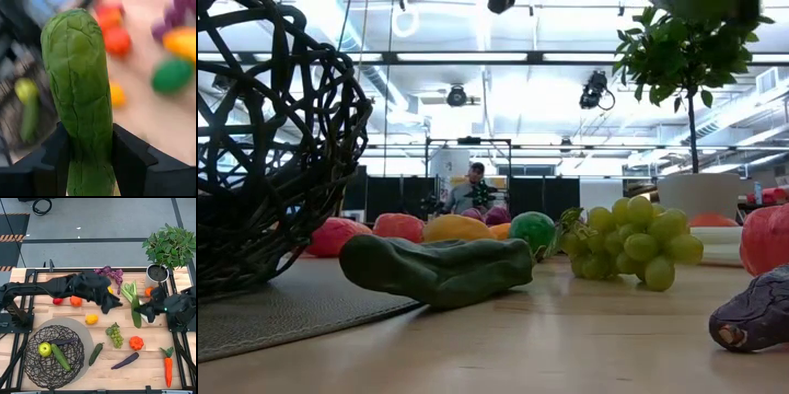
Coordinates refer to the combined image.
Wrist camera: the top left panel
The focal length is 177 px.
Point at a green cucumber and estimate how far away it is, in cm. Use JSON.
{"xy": [78, 93], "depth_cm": 7.6}
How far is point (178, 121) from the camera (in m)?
0.348
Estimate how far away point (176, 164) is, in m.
0.059
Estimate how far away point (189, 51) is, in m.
0.346
